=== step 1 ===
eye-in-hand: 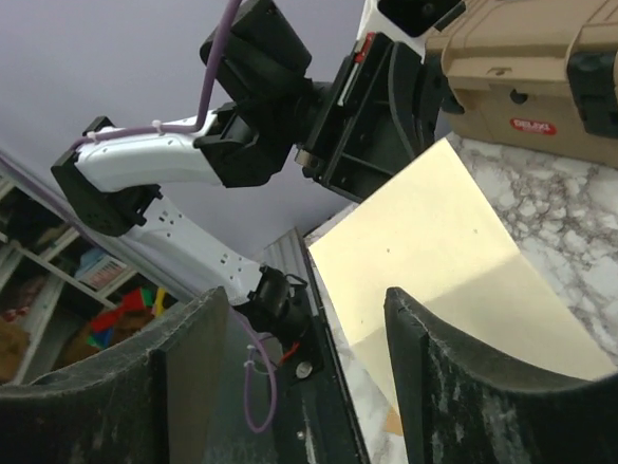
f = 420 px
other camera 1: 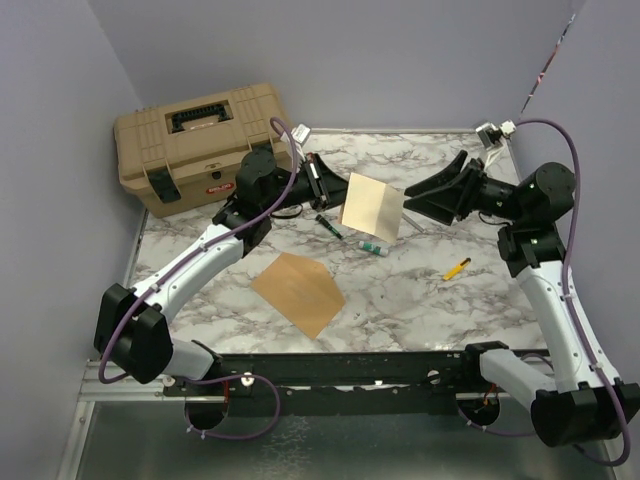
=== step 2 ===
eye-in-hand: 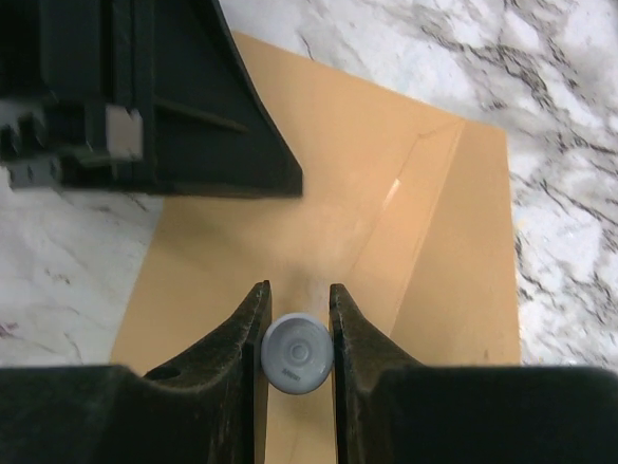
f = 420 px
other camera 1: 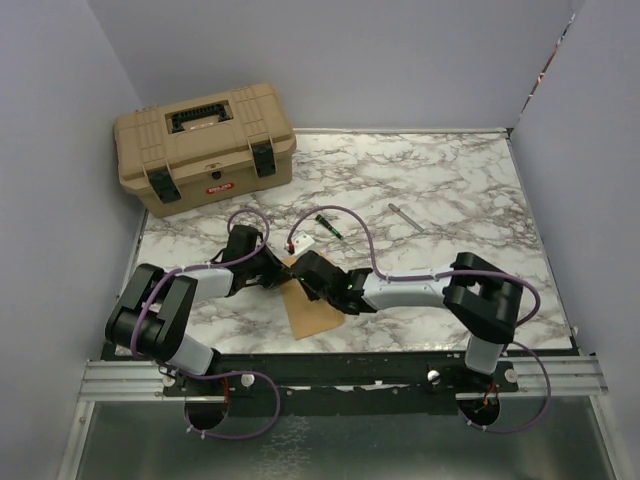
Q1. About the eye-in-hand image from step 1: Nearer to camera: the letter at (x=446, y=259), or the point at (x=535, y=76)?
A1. letter at (x=446, y=259)

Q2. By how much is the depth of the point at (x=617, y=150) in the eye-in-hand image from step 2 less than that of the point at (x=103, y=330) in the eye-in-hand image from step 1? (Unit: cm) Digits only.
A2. 242.5

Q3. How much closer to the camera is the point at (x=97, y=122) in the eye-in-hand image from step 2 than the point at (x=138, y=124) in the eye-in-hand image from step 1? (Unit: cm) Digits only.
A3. 68.9

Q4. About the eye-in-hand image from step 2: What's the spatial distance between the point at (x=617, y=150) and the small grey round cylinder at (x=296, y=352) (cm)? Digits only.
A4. 17.5

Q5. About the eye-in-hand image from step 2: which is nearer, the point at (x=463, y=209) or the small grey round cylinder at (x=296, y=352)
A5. small grey round cylinder at (x=296, y=352)

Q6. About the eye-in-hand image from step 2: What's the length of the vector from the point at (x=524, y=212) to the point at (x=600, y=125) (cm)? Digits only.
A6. 5.4

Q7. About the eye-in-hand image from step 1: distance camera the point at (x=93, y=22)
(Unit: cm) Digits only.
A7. 67.2

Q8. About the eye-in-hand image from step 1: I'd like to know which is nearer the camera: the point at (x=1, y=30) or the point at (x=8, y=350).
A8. point at (x=1, y=30)

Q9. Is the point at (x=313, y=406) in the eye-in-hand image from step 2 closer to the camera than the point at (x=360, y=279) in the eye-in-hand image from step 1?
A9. yep

